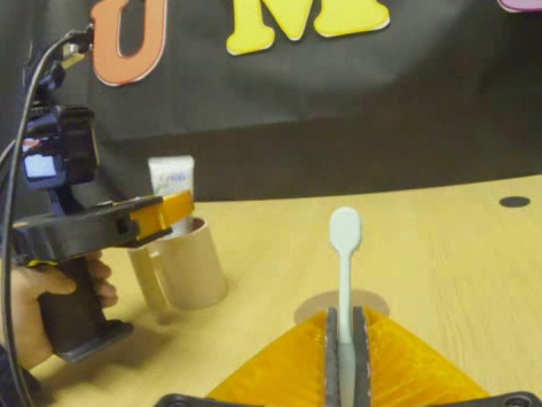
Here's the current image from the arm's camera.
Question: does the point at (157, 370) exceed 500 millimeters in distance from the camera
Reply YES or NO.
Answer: NO

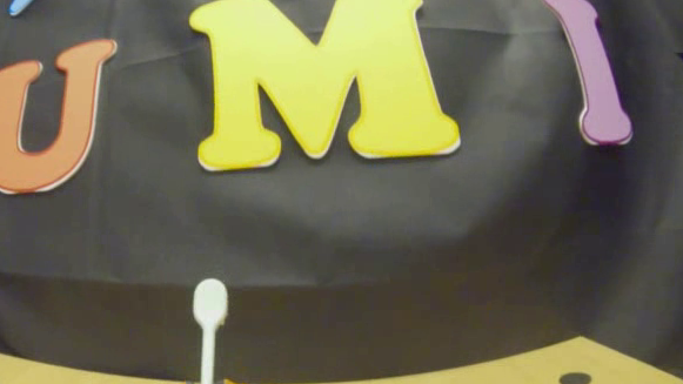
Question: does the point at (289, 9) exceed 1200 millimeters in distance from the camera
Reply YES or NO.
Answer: NO

